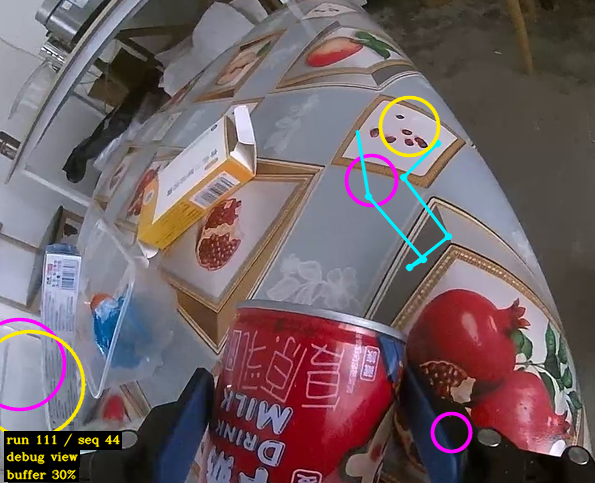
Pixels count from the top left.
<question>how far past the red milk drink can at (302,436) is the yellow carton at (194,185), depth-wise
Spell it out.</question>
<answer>Seven inches.</answer>
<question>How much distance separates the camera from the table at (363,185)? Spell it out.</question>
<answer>Seven inches.</answer>
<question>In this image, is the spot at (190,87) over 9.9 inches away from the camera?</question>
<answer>Yes.</answer>
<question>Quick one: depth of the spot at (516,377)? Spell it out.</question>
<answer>Four inches.</answer>
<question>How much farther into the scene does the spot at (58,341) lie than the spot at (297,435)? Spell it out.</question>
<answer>Six inches.</answer>
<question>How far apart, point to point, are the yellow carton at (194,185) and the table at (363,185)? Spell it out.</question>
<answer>Five inches.</answer>
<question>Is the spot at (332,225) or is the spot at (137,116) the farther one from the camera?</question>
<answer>The spot at (137,116).</answer>
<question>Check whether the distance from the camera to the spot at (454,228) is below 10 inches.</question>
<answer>Yes.</answer>
